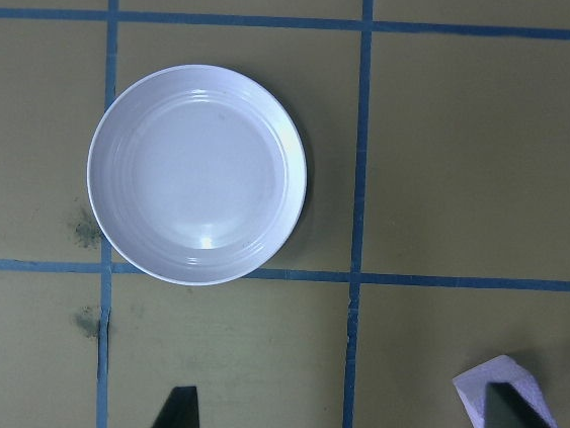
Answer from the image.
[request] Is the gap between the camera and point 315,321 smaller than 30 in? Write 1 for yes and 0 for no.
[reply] 1
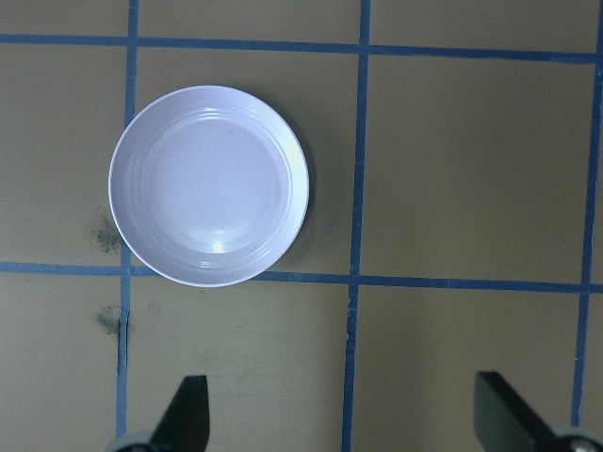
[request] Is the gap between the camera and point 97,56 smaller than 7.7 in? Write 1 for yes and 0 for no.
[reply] 0
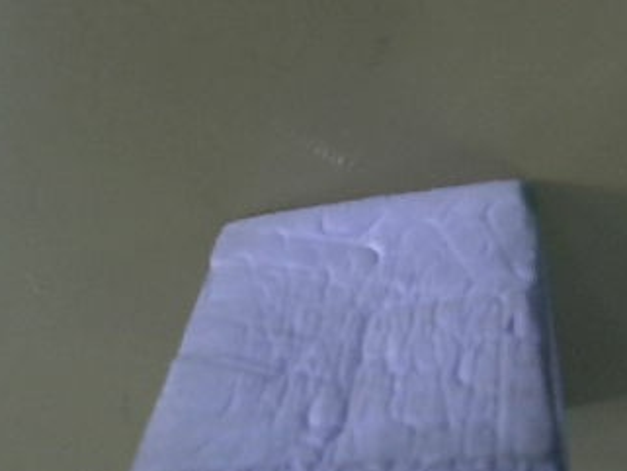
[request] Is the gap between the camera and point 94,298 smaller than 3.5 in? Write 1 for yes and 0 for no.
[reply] 0
